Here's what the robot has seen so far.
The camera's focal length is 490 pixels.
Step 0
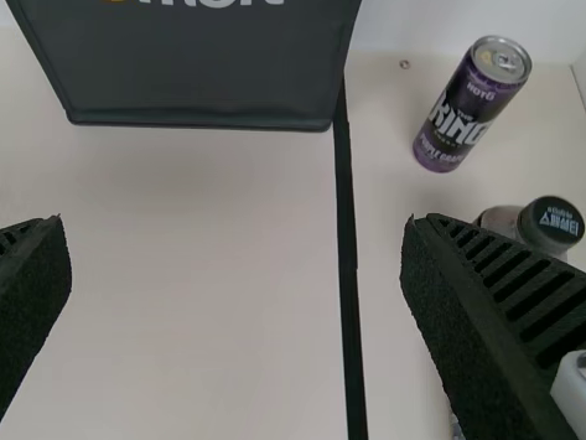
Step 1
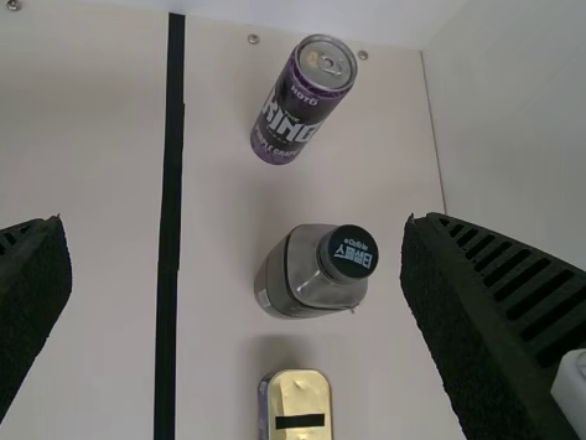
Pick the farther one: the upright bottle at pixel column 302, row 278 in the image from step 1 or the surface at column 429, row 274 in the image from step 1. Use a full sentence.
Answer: The more distant is the upright bottle at pixel column 302, row 278 in the image from step 1.
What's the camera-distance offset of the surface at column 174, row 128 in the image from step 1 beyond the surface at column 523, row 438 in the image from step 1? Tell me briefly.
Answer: Depth difference is 434 mm.
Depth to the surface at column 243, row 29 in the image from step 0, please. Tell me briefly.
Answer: Around 403 mm.
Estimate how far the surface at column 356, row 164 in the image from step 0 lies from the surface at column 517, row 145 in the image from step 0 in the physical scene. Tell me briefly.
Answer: It comes to 199 mm.
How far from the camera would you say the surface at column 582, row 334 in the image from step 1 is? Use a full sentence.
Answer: The camera is 72 mm from the surface at column 582, row 334 in the image from step 1.
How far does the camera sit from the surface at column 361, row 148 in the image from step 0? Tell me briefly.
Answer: It's roughly 551 mm from the lens.
